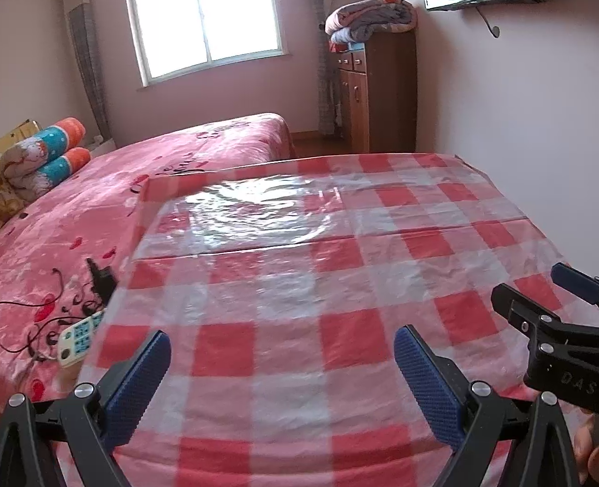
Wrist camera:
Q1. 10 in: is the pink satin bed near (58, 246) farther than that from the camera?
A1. yes

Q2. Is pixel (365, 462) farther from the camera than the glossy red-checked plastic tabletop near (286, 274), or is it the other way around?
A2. the glossy red-checked plastic tabletop near (286, 274)

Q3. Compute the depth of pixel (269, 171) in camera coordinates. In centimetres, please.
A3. approx. 49.4 cm

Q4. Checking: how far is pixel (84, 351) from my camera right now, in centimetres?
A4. approx. 29.7 cm

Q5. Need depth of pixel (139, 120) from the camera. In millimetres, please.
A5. approx. 2312 mm

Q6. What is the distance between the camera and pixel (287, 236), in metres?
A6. approx. 0.346 m

